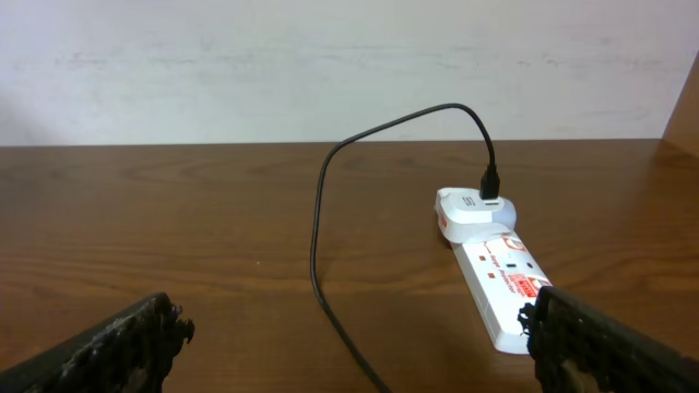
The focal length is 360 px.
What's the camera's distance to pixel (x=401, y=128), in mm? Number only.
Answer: 612
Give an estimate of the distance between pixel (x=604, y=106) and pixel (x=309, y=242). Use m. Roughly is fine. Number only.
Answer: 0.56
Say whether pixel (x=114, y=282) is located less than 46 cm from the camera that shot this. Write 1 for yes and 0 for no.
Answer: 1
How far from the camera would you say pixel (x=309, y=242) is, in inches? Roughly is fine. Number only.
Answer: 15
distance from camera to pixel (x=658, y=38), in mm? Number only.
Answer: 544
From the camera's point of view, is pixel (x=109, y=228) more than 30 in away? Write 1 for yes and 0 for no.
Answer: 0
